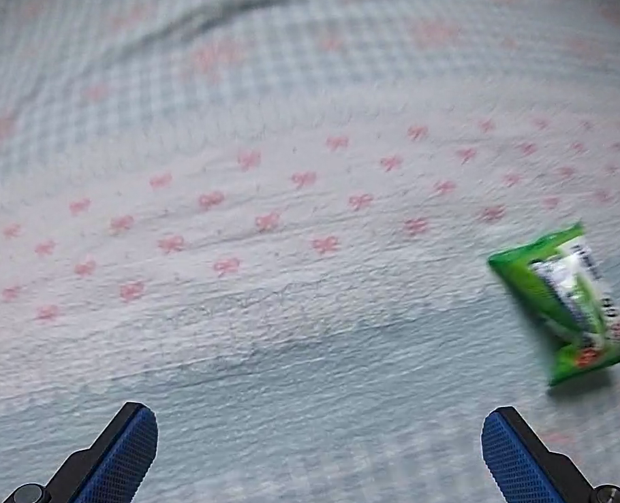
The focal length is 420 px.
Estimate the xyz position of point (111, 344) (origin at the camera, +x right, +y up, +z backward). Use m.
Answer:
(-0.116, -0.052, -0.221)

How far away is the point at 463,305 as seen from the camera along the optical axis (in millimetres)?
243

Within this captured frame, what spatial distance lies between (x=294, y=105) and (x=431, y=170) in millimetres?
107

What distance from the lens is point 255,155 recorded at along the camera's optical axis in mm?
274

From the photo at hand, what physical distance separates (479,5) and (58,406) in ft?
1.67

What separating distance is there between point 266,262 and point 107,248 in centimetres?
10.3

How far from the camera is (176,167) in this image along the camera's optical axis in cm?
26.8

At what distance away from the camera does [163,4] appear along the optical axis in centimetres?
32.5

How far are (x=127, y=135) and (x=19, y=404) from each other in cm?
19.7

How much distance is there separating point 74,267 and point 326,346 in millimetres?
165

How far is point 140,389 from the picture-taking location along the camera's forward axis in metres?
0.21

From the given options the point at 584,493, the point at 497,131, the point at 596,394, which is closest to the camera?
the point at 584,493

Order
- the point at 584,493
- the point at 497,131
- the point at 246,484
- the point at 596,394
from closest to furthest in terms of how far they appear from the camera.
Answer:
the point at 584,493, the point at 246,484, the point at 596,394, the point at 497,131

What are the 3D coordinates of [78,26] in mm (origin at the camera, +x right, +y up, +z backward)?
(-221, 223, -318)

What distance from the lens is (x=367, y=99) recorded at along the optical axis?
29.9 cm

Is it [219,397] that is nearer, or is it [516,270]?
[219,397]

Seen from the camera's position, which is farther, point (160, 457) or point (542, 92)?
point (542, 92)

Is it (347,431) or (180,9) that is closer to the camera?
(347,431)

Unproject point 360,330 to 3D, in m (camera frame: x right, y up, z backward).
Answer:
(0.028, -0.044, -0.234)

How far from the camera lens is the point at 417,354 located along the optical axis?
0.23m

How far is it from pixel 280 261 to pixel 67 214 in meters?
0.15

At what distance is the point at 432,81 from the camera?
0.31 metres

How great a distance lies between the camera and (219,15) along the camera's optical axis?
1.056 ft
